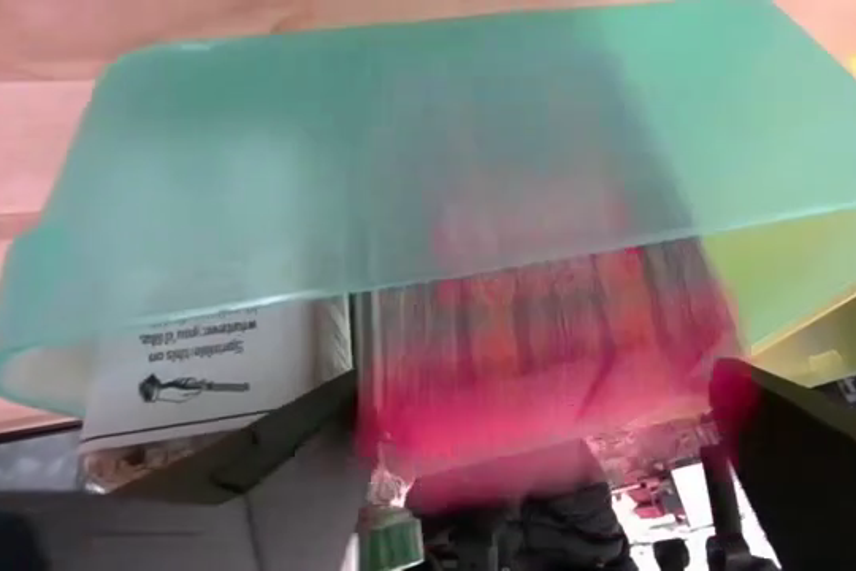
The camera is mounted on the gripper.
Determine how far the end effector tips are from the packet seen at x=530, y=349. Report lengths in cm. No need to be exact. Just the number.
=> 2
